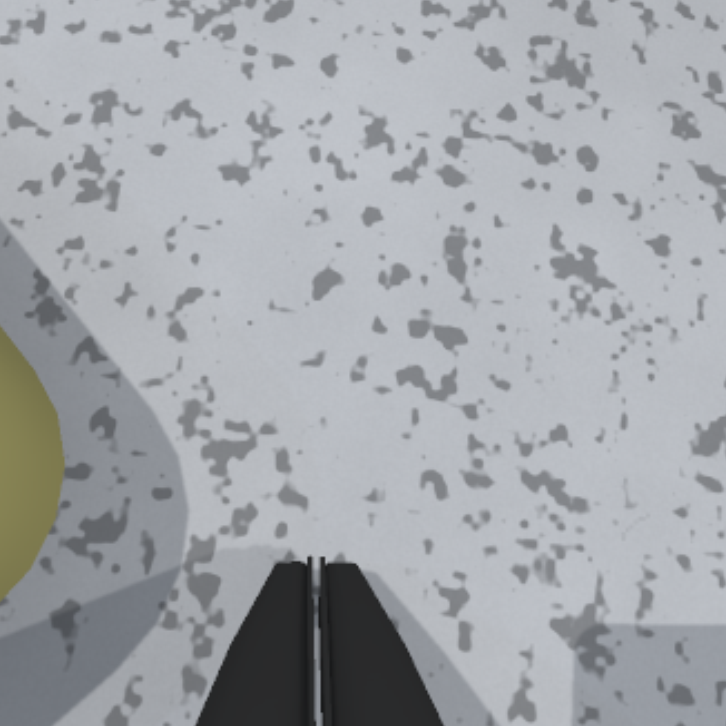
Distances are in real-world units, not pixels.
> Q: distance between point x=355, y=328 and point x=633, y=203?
Approximately 0.059 meters.
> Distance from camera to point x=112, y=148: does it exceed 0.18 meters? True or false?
false
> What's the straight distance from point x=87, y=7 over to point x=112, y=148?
Around 0.031 meters, point to point.
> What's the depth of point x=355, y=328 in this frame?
I'd estimate 0.134 meters.
